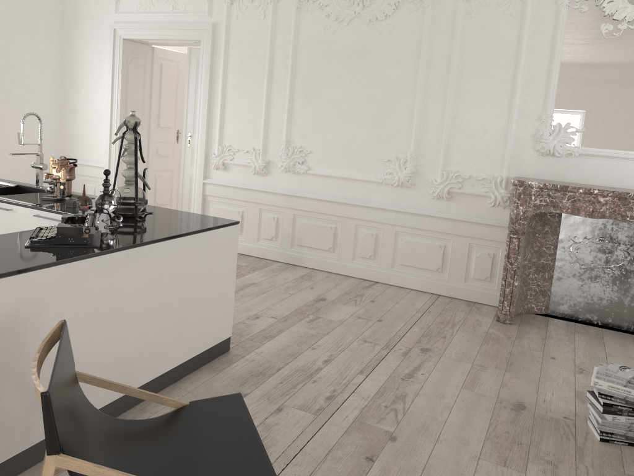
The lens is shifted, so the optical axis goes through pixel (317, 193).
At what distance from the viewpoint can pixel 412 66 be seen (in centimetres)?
534

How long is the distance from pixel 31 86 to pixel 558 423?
22.5 feet

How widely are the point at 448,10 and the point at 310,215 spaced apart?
2.47 metres

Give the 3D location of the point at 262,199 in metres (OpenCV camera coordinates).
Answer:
(-0.61, 0.06, 6.14)

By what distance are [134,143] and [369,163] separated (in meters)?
2.81

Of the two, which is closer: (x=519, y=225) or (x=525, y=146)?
(x=519, y=225)

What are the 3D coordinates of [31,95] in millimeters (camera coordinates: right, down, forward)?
(-3636, -1254, 6980)

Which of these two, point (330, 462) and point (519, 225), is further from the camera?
point (519, 225)

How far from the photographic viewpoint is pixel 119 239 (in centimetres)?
279

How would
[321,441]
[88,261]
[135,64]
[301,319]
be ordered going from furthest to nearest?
[135,64] > [301,319] > [321,441] > [88,261]

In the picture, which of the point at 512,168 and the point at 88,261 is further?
the point at 512,168

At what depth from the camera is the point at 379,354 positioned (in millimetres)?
3836

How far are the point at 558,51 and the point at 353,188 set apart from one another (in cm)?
229

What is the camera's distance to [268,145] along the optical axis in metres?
6.09

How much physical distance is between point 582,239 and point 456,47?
2089 millimetres

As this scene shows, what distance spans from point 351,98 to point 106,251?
3579 mm

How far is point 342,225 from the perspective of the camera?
18.9 feet

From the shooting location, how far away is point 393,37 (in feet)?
17.7

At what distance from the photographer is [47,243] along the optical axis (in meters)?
2.54

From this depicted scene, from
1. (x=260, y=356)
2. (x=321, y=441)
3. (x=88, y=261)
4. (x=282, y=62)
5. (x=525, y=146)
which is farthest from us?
(x=282, y=62)

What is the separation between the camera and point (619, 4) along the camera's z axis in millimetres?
4549

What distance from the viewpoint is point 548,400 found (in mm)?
3367

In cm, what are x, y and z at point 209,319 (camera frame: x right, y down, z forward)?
(-67, 78, 341)
